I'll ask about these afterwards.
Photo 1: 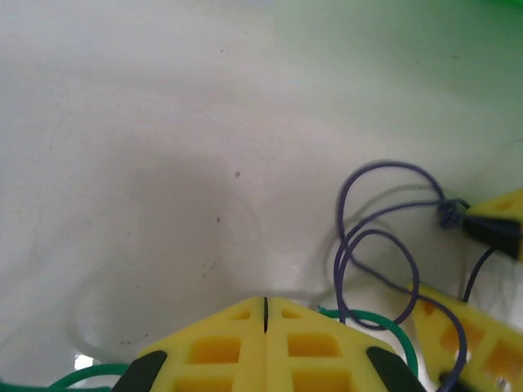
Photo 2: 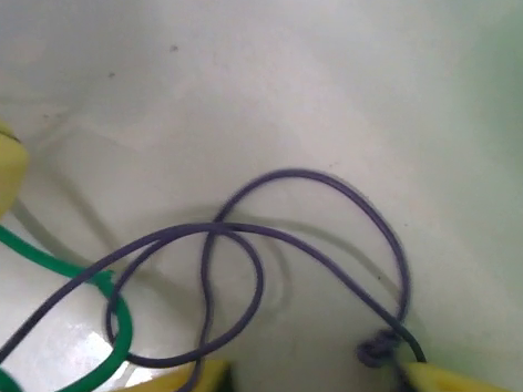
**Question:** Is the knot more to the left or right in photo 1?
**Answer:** right

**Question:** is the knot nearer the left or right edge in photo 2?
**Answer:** right

